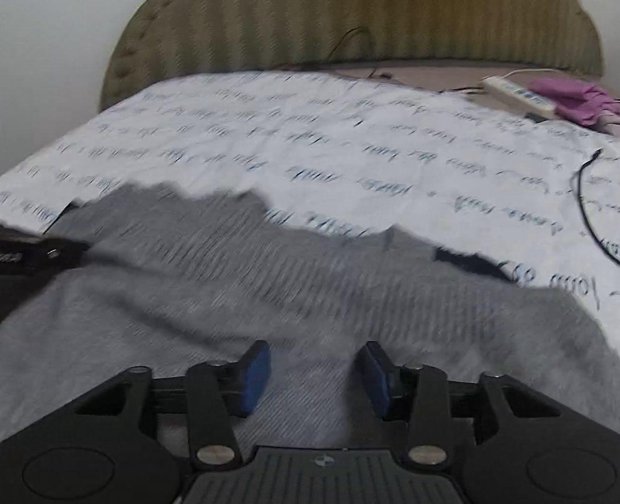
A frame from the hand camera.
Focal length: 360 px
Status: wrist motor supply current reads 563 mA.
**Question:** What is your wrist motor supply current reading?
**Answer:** The wrist motor supply current is 563 mA.

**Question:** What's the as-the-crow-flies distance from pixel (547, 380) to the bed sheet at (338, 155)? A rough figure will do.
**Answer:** 266 mm

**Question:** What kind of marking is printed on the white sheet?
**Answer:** Lines of dark, cursive-style writing.

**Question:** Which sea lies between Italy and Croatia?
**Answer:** The Adriatic Sea.

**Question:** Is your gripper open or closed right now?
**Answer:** My gripper is open, with a gap between its two fingertips.

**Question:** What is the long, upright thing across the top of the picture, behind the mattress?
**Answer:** It is an olive-brown headboard.

